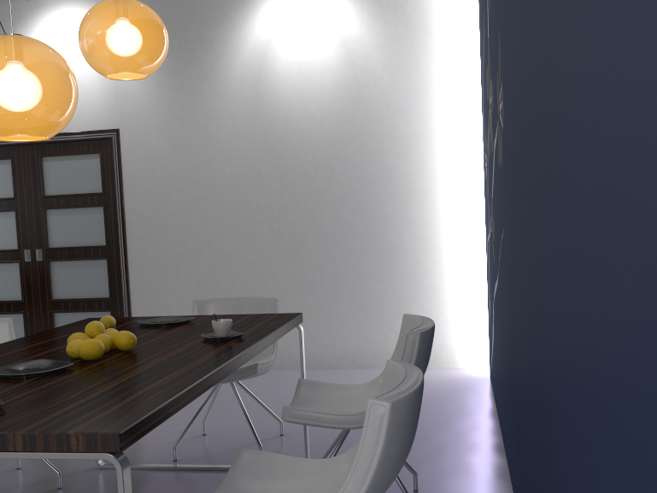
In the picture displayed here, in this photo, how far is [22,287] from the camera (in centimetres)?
661

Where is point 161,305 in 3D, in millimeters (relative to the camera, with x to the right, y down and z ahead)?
(-1417, 499, 6385)

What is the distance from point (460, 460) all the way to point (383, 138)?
2973 mm

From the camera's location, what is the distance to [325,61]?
606cm

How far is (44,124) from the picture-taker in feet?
7.44

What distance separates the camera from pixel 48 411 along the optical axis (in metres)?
1.91

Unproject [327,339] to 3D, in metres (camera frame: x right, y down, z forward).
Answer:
(-0.01, 0.76, 6.16)

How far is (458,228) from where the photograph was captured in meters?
5.94

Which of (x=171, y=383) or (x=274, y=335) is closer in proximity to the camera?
(x=171, y=383)

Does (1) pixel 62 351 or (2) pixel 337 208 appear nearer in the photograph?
(1) pixel 62 351

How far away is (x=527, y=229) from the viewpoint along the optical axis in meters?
2.24

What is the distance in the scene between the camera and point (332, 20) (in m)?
6.03

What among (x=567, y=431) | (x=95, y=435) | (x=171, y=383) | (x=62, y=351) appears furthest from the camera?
(x=62, y=351)

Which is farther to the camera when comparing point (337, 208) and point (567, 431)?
point (337, 208)

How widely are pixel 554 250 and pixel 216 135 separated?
4.89 m

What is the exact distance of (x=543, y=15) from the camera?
1.70 meters

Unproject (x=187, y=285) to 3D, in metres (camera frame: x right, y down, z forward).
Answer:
(-1.18, 0.33, 6.34)

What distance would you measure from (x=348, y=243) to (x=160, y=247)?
1595 mm

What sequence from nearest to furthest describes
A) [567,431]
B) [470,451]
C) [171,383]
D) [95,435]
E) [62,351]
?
1. [567,431]
2. [95,435]
3. [171,383]
4. [62,351]
5. [470,451]

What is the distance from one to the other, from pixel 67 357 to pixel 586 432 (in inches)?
78.2

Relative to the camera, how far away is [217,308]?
4.38 metres

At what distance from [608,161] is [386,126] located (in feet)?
16.5

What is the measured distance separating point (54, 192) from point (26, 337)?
140 inches
